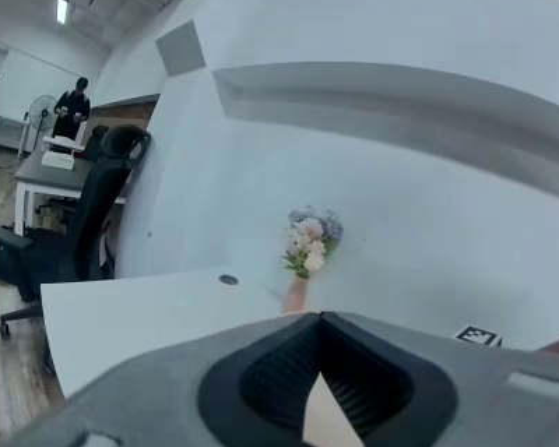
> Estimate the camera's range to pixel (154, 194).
Approximately 86.5 centimetres.
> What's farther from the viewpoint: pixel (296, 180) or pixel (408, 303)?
That's pixel (296, 180).
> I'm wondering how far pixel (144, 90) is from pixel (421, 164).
Straight line: 196.2 centimetres.
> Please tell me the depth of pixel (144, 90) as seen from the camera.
Looks like 141.2 centimetres.
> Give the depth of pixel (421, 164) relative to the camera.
Its depth is about 48.5 centimetres.
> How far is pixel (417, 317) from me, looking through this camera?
Roughly 46.8 centimetres from the viewpoint.
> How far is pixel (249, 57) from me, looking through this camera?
The depth is 66.5 centimetres.
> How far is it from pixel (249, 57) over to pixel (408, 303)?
Just about 97.6 centimetres.
